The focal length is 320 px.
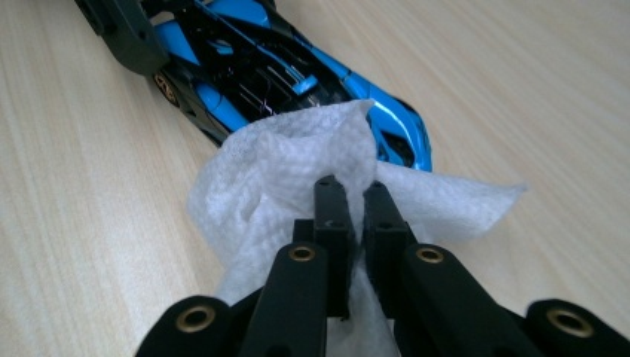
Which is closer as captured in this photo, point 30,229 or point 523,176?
point 30,229

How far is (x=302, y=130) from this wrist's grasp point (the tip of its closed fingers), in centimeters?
2.7

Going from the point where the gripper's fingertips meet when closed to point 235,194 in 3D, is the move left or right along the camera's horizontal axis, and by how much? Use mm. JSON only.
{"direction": "left", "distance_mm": 34}

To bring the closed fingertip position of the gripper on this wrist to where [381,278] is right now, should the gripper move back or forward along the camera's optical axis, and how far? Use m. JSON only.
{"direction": "back", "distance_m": 0.037}

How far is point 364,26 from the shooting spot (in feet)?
0.68

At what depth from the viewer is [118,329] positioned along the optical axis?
10.6 centimetres

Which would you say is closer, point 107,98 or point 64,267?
point 64,267

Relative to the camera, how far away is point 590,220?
14.7 centimetres

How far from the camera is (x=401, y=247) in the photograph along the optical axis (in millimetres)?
73

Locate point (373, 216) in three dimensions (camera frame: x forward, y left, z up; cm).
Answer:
(8.0, -1.5, -0.9)

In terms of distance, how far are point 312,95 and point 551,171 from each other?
0.12 metres

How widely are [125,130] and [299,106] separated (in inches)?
3.17

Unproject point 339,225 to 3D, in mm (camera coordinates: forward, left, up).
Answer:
(76, -6, -11)

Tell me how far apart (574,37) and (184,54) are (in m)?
0.26

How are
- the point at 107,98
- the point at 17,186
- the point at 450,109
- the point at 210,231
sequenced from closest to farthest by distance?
1. the point at 210,231
2. the point at 17,186
3. the point at 107,98
4. the point at 450,109

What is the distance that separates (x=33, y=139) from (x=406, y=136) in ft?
0.53

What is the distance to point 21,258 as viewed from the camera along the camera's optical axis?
0.373ft

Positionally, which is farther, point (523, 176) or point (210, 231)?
point (523, 176)

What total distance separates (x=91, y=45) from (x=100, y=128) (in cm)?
6.0

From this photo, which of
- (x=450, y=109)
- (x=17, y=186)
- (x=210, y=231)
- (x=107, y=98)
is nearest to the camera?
(x=210, y=231)

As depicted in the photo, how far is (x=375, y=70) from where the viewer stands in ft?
0.61

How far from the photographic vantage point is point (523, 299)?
0.12m

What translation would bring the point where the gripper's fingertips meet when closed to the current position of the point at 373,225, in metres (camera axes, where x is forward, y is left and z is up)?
(-0.037, -0.005, -0.004)

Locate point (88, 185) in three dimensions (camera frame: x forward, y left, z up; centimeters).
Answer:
(13.1, 9.2, -0.3)

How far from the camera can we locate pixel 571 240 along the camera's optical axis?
14.1 centimetres

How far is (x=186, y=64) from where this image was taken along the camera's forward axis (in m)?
0.14

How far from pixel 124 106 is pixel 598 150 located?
0.24m
